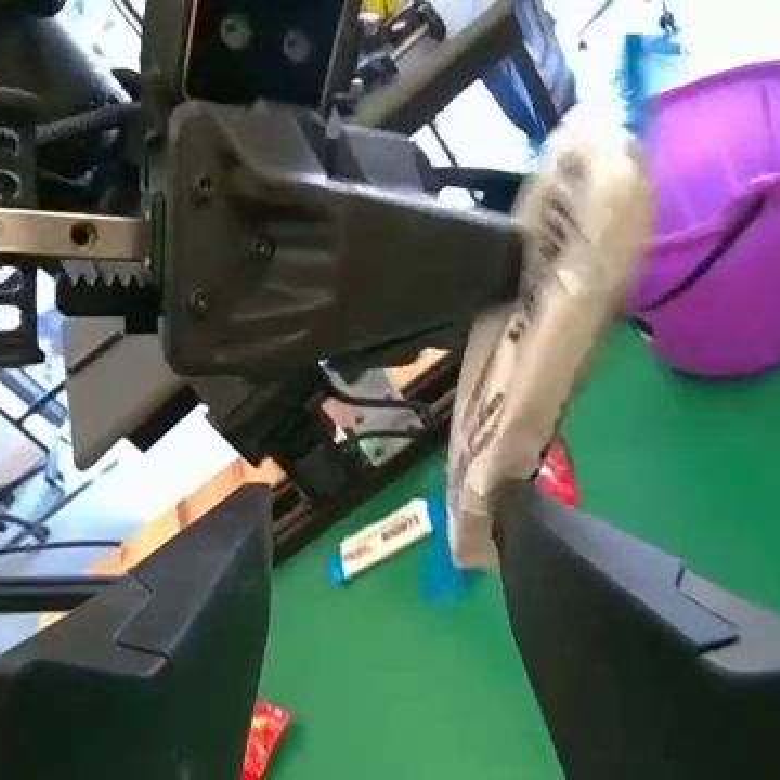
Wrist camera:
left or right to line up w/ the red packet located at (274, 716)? The red packet located at (274, 716)? left.
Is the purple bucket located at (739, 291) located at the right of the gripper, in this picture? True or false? True.
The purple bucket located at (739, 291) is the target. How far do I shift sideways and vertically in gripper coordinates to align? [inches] It's 8.0 inches to the right and 0.9 inches down.
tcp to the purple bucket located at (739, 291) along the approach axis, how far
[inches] 10.3 inches ahead.
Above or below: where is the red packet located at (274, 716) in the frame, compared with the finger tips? The red packet located at (274, 716) appears below the finger tips in the frame.
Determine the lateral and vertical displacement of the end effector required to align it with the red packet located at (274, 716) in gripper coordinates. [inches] In the end effector's frame, pointing the fingers straight at the red packet located at (274, 716) calls for a shift of 1.7 inches to the left and 11.4 inches down.
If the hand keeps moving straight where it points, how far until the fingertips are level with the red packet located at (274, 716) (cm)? 24.3 centimetres along the approach axis.
